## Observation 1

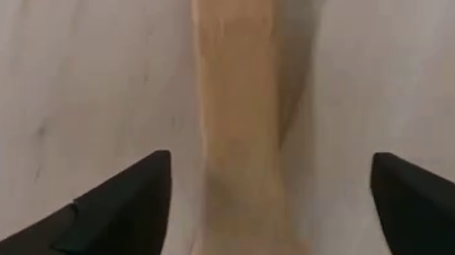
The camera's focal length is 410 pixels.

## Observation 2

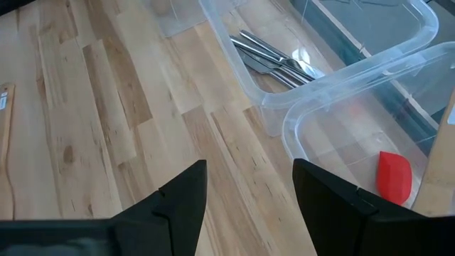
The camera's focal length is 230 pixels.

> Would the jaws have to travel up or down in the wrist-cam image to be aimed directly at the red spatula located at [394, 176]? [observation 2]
down
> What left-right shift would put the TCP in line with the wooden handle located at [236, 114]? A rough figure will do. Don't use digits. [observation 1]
left by one centimetre
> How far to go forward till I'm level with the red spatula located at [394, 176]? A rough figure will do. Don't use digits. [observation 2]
fifteen centimetres
